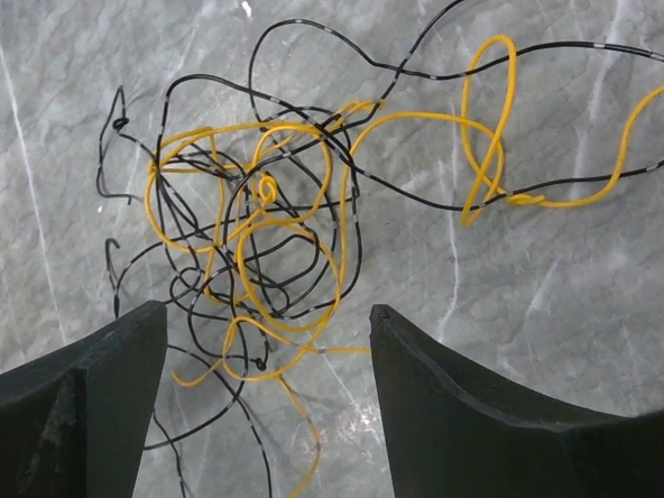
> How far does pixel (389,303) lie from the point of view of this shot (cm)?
In this image, the depth of pixel (389,303) is roughly 21.5 centimetres.
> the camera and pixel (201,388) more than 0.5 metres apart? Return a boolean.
false
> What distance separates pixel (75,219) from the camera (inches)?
In camera coordinates, pixel (75,219) has a depth of 10.3 inches.
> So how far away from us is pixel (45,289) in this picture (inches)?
In this image, the depth of pixel (45,289) is roughly 10.9 inches.
